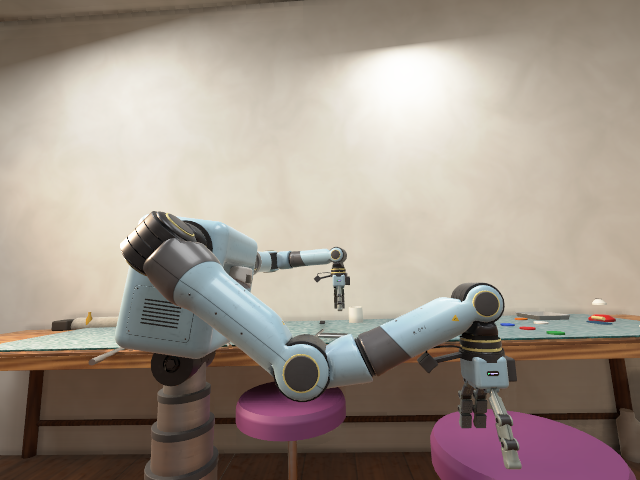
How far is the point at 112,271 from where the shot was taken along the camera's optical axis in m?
2.005

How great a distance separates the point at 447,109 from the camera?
205.2cm

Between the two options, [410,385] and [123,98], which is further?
[123,98]

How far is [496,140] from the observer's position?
2006 millimetres

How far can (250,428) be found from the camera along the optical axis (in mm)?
1027

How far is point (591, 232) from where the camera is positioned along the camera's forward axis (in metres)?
1.897

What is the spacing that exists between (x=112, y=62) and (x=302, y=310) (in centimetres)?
223.1

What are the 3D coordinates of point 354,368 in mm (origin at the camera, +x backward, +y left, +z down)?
(-491, -55, 205)

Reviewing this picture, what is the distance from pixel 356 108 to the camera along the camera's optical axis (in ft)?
6.834

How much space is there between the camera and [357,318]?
1.735m

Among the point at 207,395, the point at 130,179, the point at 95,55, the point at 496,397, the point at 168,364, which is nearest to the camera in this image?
the point at 496,397

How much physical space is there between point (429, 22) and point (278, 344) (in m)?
2.500

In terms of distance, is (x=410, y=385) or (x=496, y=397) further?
(x=410, y=385)

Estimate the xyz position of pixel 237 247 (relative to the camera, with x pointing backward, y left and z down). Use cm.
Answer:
(-75.4, 20.2, 1.8)

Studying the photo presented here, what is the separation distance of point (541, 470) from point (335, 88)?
2.143m

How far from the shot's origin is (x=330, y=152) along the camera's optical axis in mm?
2048

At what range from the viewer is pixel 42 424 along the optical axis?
1.874m

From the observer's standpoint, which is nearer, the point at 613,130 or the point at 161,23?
the point at 613,130

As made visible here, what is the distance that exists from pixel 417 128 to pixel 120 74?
6.987 ft

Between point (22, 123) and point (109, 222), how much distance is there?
39.88 inches

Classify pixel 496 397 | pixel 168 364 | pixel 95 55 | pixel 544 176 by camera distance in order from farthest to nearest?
pixel 95 55, pixel 544 176, pixel 168 364, pixel 496 397

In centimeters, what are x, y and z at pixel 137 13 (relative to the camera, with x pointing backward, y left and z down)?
(-226.7, 134.5, -166.9)

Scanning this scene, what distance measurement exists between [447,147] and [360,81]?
29.21 inches
